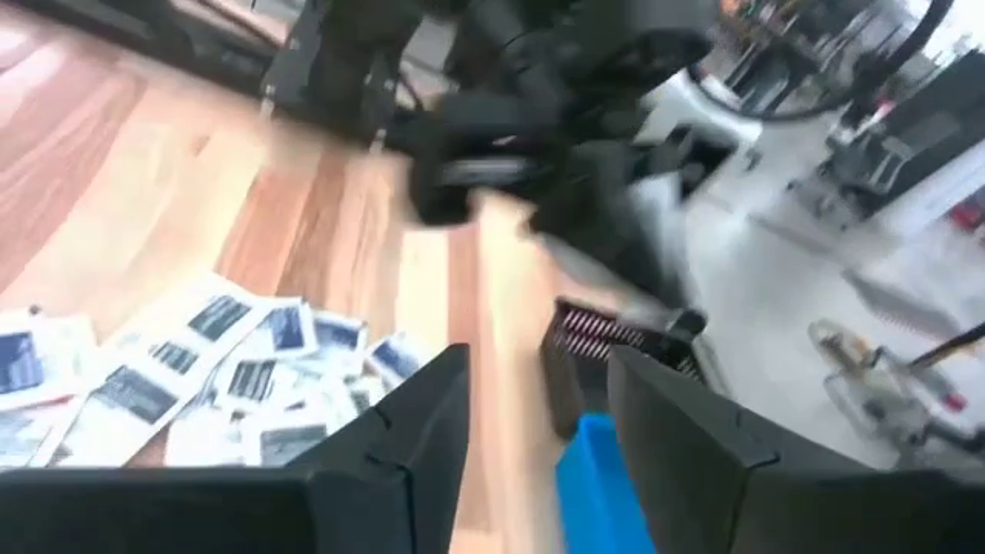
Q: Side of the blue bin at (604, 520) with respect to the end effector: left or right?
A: Right!
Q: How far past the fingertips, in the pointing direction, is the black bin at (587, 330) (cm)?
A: About 30.0 centimeters along the axis.
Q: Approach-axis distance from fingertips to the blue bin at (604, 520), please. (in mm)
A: 126 millimeters forward.
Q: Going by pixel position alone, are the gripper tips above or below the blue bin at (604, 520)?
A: The gripper tips appear above the blue bin at (604, 520) in the shot.
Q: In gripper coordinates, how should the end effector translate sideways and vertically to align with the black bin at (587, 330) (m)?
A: It's 0.070 meters right and 0.143 meters down.
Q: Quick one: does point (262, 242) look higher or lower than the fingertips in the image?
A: Point (262, 242) is higher in the image.
